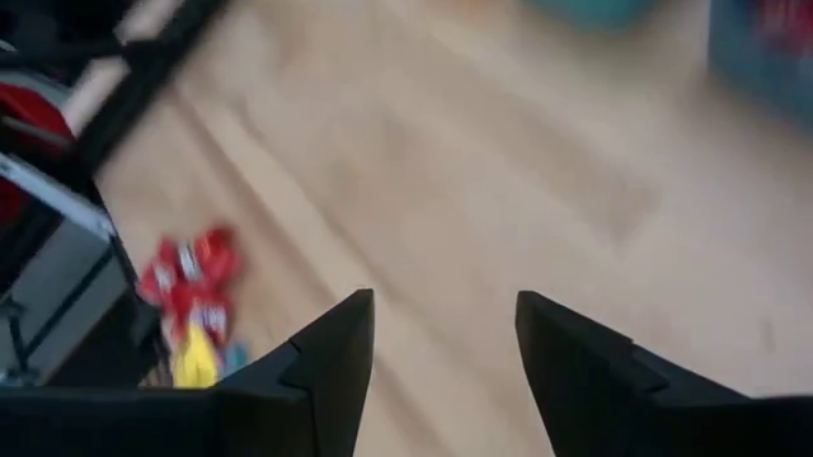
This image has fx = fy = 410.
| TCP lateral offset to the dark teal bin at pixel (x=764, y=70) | right by 19.2 cm |
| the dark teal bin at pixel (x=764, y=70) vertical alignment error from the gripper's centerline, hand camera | up by 6.0 cm |
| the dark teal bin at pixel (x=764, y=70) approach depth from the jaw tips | 15.4 cm |
